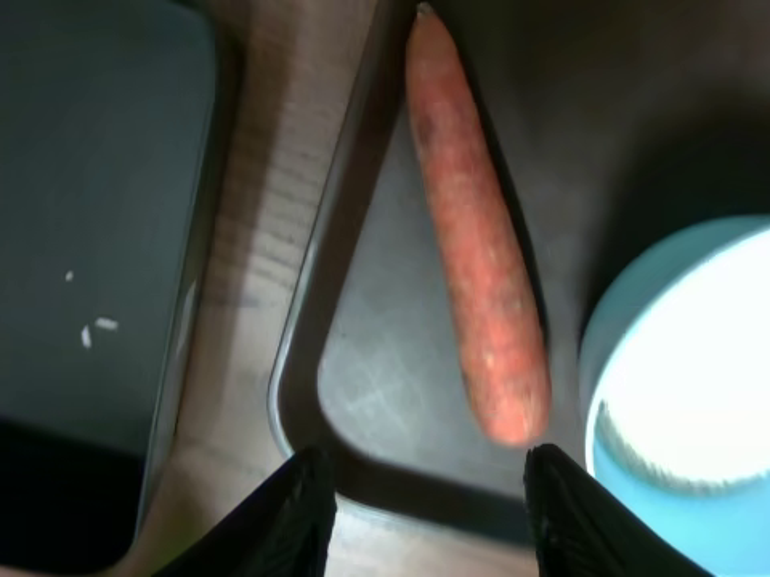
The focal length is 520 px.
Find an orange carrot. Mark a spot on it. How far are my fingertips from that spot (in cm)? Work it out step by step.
Where the fingertips would meet: at (419, 473), depth ≈ 9.5 cm
Orange carrot: at (482, 262), depth ≈ 14.9 cm
Forward = object depth − fingertip depth = 14.9 − 9.5 = 5.4 cm
Right of the fingertips ≈ 1.7 cm
Down from the fingertips ≈ -4.2 cm
Total distance = √(forward² + right² + down²) = √(5.4² + 1.7² + (-4.2)²) = 7.0 cm
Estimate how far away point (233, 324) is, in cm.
18.3
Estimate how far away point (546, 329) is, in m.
0.183
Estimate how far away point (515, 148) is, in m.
0.162
